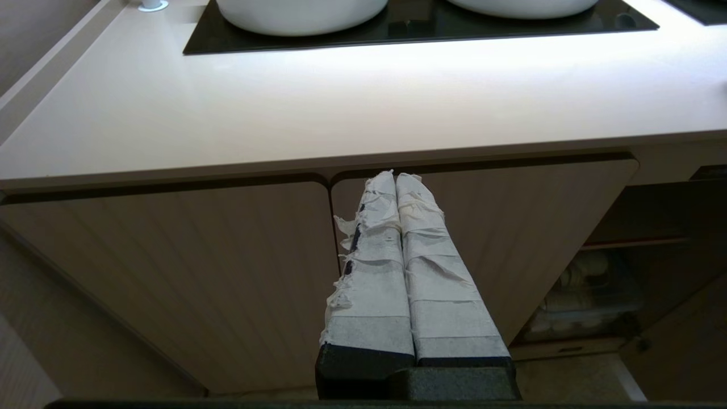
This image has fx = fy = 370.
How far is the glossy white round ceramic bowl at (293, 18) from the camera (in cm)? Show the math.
True size ≈ 26.6 cm
Edges: (225, 18), (371, 18)
Apparent size = 371 - 225 = 146 px
Depth = focal length · true size / apparent size = 370 · 26.6 / 146 = 67.4 cm
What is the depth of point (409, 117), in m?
0.49
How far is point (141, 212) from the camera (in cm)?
48.5
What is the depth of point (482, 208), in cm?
53.8
